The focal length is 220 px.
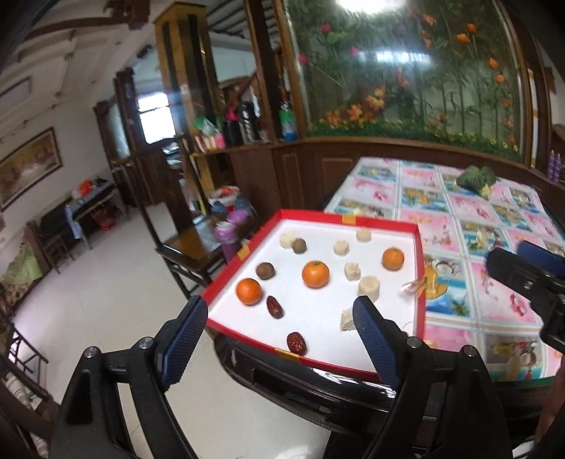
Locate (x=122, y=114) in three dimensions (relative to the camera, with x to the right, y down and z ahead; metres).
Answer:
(-2.583, -2.026, 2.413)

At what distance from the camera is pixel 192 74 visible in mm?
1545

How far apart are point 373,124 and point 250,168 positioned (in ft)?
3.350

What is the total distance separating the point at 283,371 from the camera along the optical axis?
0.662 feet

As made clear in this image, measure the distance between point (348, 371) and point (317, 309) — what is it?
0.098 m

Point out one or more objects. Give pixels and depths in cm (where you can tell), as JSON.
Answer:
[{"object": "table", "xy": [494, 226]}, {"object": "orange", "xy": [249, 291], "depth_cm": 26.5}, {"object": "tray", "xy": [420, 282], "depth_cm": 21.6}]

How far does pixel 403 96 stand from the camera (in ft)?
3.440

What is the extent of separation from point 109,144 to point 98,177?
76.3cm

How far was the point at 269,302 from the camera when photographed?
259 mm

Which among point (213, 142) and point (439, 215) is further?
point (213, 142)

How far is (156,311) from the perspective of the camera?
128.3 cm

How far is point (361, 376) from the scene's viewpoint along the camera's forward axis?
0.160 m

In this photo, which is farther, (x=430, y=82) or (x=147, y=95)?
(x=147, y=95)

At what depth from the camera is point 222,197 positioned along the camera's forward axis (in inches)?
75.15

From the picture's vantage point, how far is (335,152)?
1.460 metres

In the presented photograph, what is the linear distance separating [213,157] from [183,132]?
0.444 meters

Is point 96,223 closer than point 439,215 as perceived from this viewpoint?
No

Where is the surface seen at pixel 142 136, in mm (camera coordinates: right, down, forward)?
(-2252, -1687, 2759)
